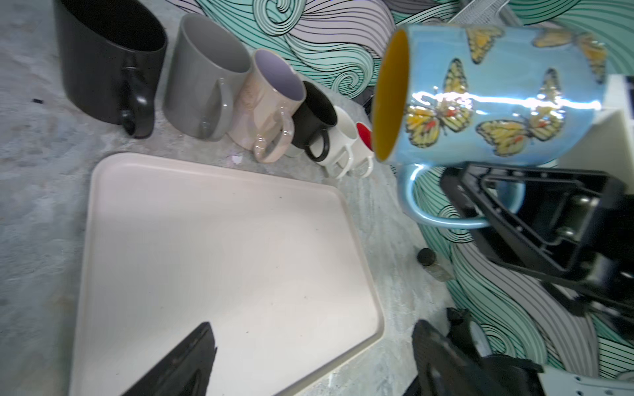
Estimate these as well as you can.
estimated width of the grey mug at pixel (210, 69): 8.1 centimetres
